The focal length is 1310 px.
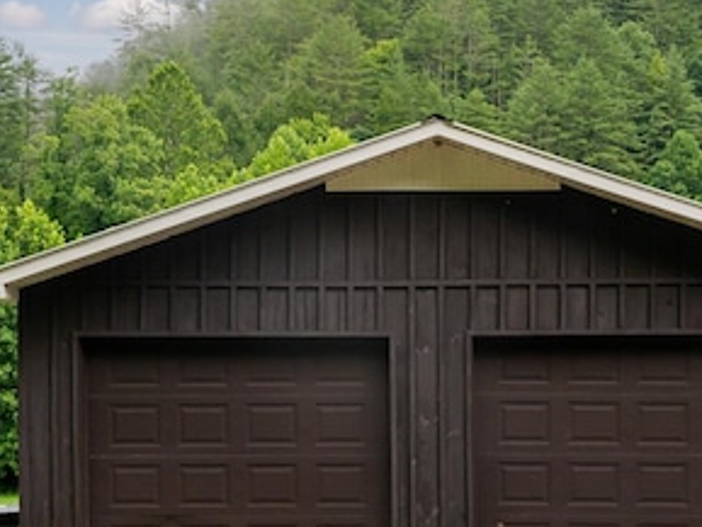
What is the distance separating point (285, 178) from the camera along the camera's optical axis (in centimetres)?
1049

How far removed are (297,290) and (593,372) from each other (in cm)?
257

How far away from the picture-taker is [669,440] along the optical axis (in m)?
10.8

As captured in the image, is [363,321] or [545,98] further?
[545,98]

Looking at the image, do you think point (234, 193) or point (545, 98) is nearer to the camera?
point (234, 193)

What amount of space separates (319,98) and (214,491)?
168ft

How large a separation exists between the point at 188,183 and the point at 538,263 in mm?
37212

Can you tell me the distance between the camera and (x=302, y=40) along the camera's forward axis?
71.6 metres

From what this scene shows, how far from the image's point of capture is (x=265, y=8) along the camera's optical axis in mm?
77597

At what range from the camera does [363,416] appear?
1103 cm

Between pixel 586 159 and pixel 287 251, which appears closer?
pixel 287 251

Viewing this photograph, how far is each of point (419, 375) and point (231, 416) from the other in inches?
65.1

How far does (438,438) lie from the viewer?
10.8 m

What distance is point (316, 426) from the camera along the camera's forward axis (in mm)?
11084

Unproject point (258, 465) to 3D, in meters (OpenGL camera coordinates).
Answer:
(-0.78, -1.71, -11.09)

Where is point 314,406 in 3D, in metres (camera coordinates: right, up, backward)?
(-0.31, -1.21, -11.08)

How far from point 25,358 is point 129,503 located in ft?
4.91

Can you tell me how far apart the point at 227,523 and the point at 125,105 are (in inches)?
1764

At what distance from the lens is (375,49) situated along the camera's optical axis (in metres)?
67.0

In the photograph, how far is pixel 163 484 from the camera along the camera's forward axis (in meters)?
11.1

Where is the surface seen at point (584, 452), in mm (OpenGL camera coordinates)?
(1960, -1591, -10865)
